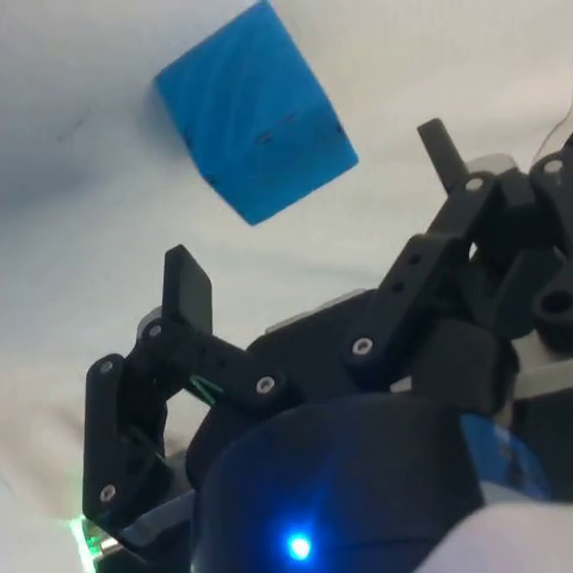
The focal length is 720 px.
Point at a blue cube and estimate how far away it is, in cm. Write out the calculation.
Pixel: (253, 110)
Edge pixels: (204, 38), (302, 197)
Apparent span = √((302 − 204)² + (197 − 38)²) = 187 px
Real span ≈ 6.8 cm
Depth = focal length × real span ÷ apparent span = 720 × 6.8 ÷ 187 = 26.2 cm
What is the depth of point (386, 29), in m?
0.294
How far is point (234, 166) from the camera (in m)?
0.248
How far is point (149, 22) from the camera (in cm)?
24.5
